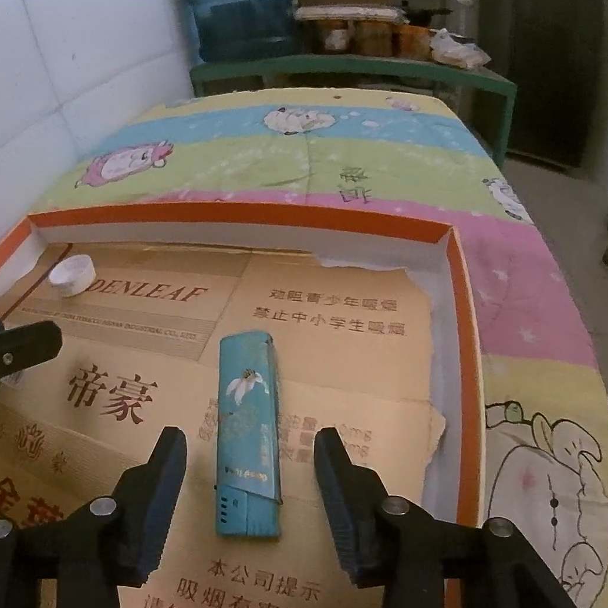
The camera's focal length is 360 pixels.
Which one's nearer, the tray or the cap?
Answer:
tray
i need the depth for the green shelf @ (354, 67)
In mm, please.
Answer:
635
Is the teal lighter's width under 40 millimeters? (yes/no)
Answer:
Yes
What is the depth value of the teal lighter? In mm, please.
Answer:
127
